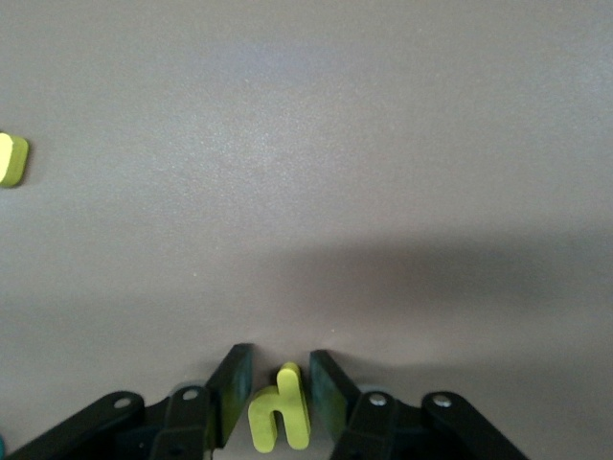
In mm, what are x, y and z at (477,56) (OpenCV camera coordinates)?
(64, -66, 139)

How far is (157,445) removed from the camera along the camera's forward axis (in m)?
0.090

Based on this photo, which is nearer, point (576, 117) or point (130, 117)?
point (576, 117)

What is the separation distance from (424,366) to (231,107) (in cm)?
13.1

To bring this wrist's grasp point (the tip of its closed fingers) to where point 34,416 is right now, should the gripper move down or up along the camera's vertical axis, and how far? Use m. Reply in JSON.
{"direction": "down", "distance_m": 0.026}

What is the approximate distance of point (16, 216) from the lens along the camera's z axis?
0.545 ft

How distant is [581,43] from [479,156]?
0.053 metres

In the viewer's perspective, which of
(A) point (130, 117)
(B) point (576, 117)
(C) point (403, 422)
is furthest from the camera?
(A) point (130, 117)

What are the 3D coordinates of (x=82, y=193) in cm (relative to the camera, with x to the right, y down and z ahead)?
(-9.9, -1.7, 16.2)

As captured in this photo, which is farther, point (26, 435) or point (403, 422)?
point (26, 435)

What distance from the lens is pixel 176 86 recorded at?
154 mm

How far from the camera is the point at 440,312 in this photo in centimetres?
14.6

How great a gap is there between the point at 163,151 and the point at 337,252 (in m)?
0.085

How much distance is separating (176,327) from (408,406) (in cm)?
10.1

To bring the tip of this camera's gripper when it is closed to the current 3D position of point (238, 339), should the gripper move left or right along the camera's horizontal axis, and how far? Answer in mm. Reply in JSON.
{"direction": "left", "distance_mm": 19}

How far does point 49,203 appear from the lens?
164 millimetres

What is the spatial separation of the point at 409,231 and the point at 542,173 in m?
0.054

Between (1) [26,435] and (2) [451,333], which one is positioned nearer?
(2) [451,333]

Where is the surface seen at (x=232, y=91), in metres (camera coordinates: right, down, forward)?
(-0.031, -0.057, 0.151)

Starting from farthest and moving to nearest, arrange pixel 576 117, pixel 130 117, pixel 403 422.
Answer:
1. pixel 130 117
2. pixel 576 117
3. pixel 403 422

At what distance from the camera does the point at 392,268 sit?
0.147 metres

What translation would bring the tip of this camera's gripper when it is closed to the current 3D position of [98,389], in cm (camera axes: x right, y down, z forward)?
(-8.4, 1.2, 0.2)

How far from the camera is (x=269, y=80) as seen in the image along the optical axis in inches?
5.87

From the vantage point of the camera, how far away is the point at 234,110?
0.497 ft

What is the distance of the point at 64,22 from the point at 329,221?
0.470 feet

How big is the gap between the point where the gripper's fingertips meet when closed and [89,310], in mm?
91

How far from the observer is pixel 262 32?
0.487 feet
